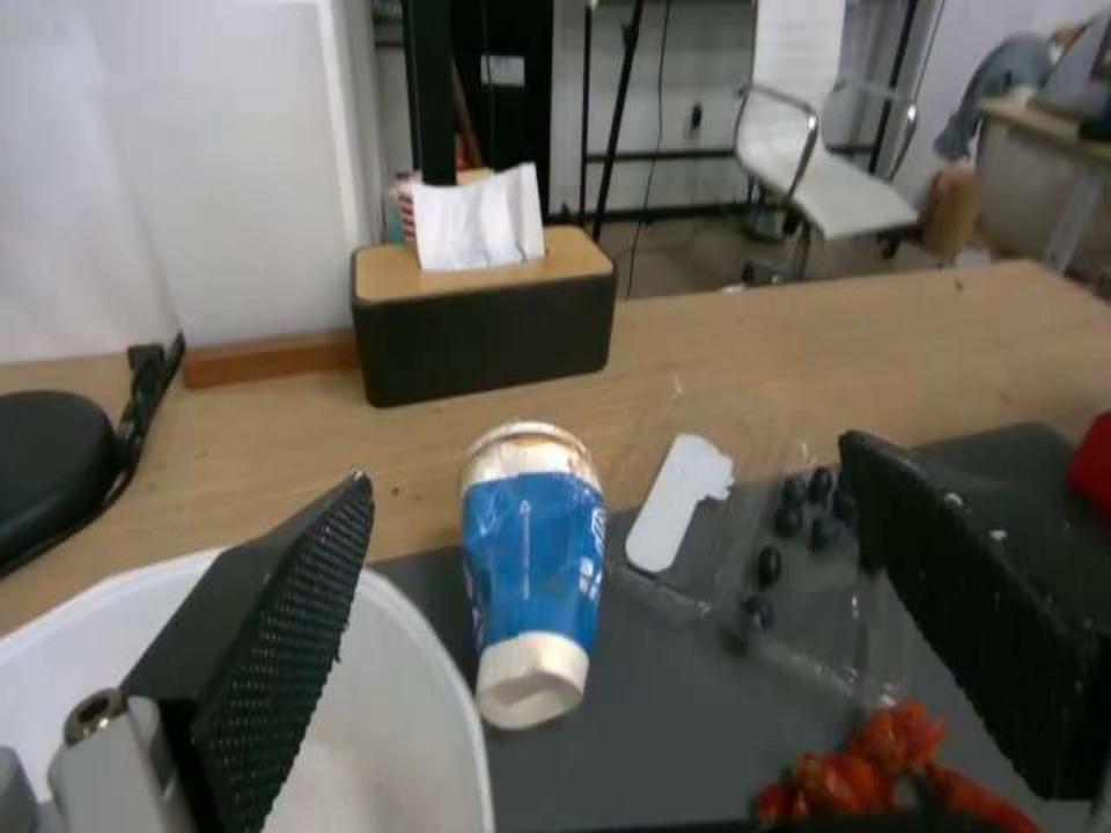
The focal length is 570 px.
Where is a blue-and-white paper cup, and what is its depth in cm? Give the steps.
Pixel: (534, 567)
Edges: (464, 575), (604, 575)
Size in pixels = 604 − 464 = 140 px
Real size ≈ 7.3 cm
Depth = focal length × real size / size in pixels = 570 × 7.3 / 140 = 29.7 cm
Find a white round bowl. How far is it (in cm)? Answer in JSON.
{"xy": [395, 695], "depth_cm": 23.0}
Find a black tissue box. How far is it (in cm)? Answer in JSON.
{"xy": [482, 306], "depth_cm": 45.6}
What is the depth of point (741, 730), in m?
0.30
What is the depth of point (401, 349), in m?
0.46
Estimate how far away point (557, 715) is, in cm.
30.5
